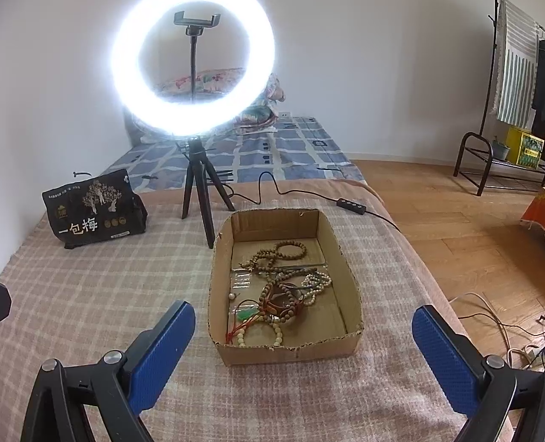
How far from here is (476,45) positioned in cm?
121.3

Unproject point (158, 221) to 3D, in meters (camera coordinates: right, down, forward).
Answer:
(-0.262, 0.001, 0.562)

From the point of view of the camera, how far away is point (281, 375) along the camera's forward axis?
271 mm

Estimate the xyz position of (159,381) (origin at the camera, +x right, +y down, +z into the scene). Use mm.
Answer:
(-41, 55, 74)

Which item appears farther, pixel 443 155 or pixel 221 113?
pixel 443 155

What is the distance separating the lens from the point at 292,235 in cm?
48.3

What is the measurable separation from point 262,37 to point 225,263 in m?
0.360

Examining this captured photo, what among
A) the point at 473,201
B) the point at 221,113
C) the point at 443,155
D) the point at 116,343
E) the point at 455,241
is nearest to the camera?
the point at 116,343

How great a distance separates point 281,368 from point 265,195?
43.7 centimetres

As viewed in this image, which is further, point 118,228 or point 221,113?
point 118,228

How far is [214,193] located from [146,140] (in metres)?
0.799

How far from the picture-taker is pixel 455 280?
2.586 ft

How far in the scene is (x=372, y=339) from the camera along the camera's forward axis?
0.302m

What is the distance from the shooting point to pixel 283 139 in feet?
3.792

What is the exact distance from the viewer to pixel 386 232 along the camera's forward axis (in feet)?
1.625

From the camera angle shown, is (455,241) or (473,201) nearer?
(455,241)

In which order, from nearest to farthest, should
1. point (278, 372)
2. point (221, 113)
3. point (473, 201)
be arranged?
point (278, 372)
point (221, 113)
point (473, 201)

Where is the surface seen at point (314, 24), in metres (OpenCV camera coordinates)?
(0.228, -1.258, 1.311)

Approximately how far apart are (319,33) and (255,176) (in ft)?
4.099

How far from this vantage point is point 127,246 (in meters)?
0.487

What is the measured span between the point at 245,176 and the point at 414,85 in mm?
1528

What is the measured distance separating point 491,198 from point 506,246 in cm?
60.7

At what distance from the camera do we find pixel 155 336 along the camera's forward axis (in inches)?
3.20
